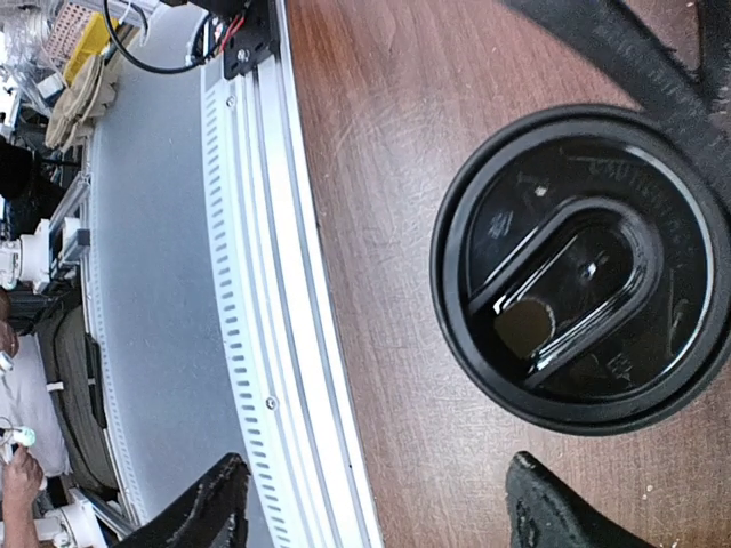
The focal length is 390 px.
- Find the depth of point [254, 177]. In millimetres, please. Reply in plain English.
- Point [254, 177] lies at roughly 313 mm from the camera.
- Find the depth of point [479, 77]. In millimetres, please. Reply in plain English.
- Point [479, 77] lies at roughly 212 mm from the camera.
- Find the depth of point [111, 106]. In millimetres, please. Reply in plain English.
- Point [111, 106] lies at roughly 534 mm from the camera.
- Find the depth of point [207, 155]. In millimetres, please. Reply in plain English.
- Point [207, 155] lies at roughly 352 mm from the camera.
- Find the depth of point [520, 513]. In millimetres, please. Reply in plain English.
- Point [520, 513] lies at roughly 81 mm from the camera.
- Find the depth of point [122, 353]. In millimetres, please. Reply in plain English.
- Point [122, 353] lies at roughly 464 mm from the camera.
